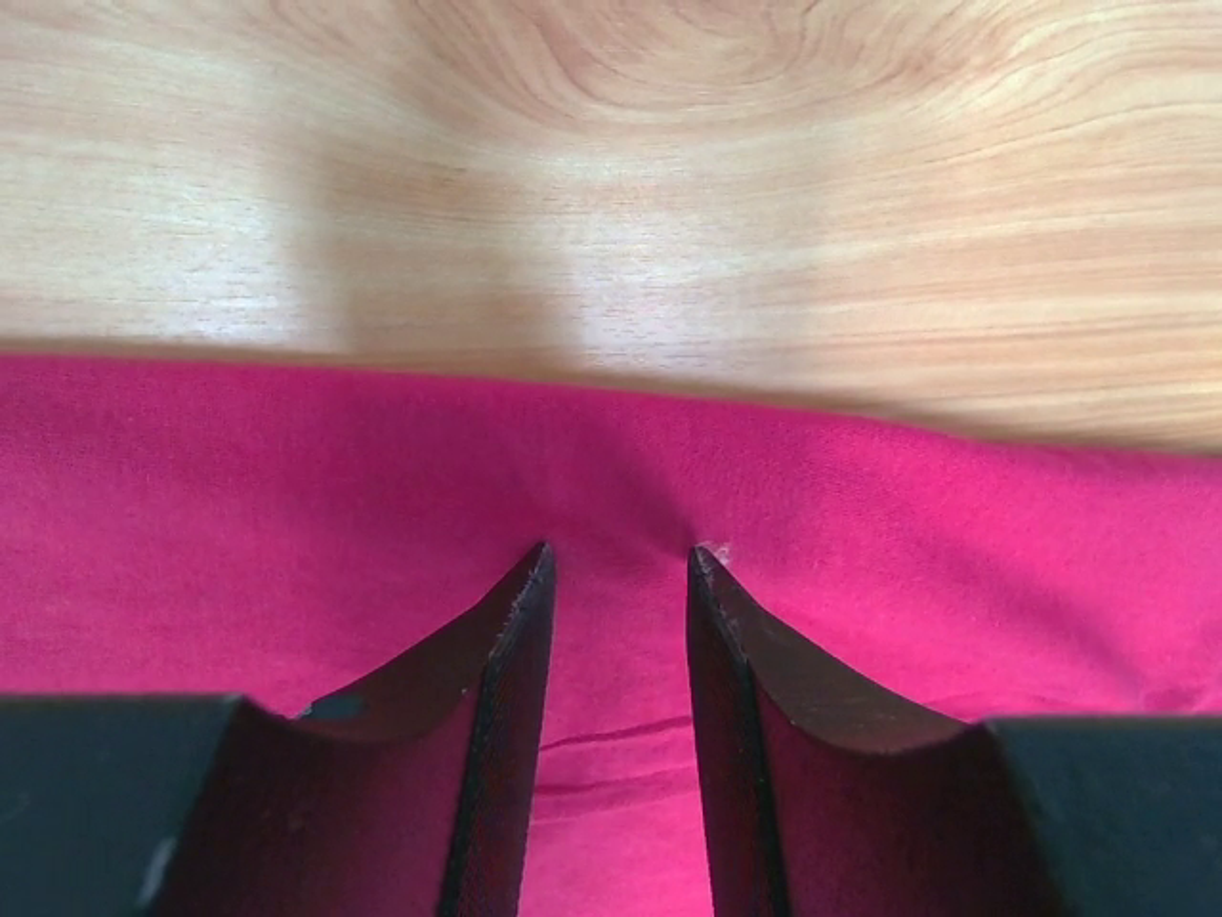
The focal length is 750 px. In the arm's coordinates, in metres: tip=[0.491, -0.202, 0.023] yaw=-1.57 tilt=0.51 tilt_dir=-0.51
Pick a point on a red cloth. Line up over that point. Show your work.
Red cloth: pixel (218, 526)
Going straight down, the gripper lands at: (612, 554)
Gap right in the image ≈ -0.071 m
Gap up in the image ≈ 0.016 m
Image right, in the arm's axes = (cos(yaw), sin(yaw)) = (cos(-1.57), sin(-1.57)) = (0.001, -1.000)
Image up, in the arm's axes = (-sin(yaw), cos(yaw)) = (1.000, 0.001)
Move = gap right · image right + gap up · image up = -0.071 · (0.001, -1.000) + 0.016 · (1.000, 0.001) = (0.016, 0.071) m
Target = tip + move = (0.491, -0.202) + (0.016, 0.071) = (0.507, -0.131) m
Distance to move = √(0.016² + 0.071²) = 0.073 m
Lined up to begin with (within 0.02 m)? 0.073 ≥ 0.02, so no
